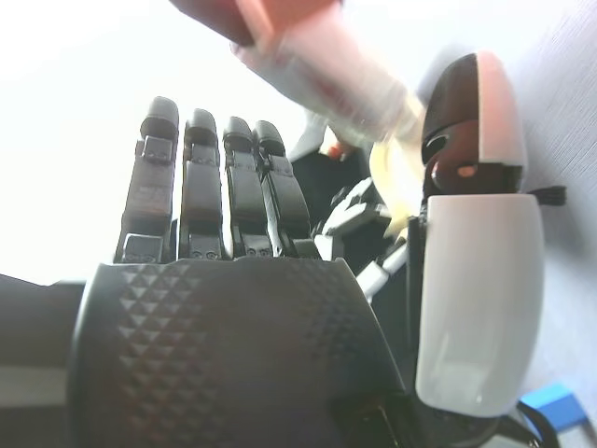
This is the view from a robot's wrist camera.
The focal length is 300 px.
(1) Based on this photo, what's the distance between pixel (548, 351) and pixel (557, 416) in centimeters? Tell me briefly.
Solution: Pixel (557, 416) lies at a distance from pixel (548, 351) of about 4.9 centimetres.
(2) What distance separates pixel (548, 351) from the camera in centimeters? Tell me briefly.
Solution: The estimated depth of pixel (548, 351) from the camera is 23.5 centimetres.
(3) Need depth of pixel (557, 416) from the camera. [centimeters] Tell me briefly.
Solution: From the lens, pixel (557, 416) is about 21.5 centimetres away.
